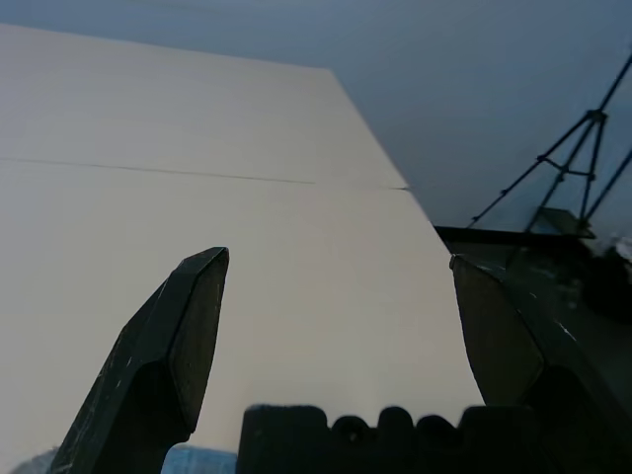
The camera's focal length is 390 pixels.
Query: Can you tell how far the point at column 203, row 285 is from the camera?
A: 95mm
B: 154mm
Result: A
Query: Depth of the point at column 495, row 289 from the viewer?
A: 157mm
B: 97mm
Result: B
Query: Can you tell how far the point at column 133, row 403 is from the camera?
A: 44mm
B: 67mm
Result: B
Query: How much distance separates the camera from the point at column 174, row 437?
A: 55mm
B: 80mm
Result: B
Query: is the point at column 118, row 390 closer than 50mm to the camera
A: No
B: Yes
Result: A
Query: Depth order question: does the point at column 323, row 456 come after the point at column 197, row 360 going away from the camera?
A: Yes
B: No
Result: B
